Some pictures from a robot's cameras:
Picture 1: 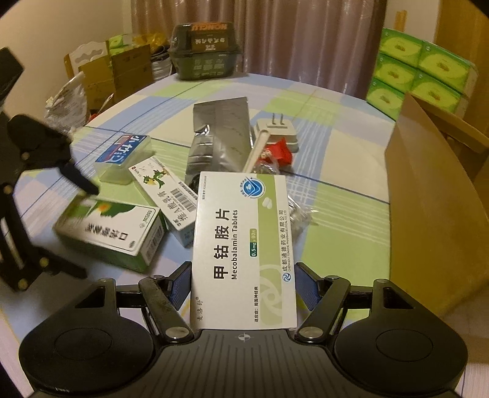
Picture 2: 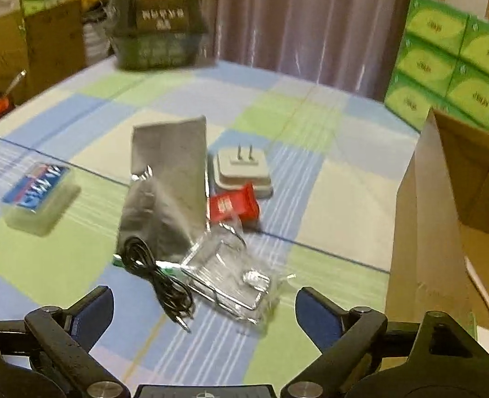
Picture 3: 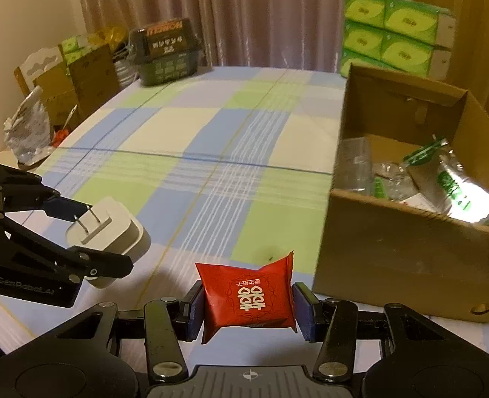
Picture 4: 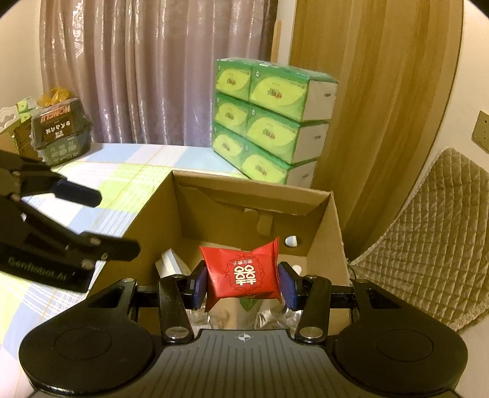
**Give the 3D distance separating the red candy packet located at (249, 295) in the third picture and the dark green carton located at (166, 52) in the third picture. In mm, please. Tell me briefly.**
About 711 mm apart.

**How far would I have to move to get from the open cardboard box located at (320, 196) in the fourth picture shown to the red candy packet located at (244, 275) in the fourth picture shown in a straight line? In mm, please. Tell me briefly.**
Approximately 179 mm.

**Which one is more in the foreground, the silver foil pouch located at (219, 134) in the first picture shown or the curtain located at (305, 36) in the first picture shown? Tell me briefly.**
The silver foil pouch is closer to the camera.

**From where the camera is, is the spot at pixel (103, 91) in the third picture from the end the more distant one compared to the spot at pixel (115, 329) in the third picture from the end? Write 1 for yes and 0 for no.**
1

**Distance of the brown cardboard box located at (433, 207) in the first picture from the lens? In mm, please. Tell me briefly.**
Roughly 136 mm.

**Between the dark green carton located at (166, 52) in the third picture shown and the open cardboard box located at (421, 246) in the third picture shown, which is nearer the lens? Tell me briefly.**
the open cardboard box

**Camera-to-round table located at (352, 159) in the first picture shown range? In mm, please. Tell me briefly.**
324 mm or so.

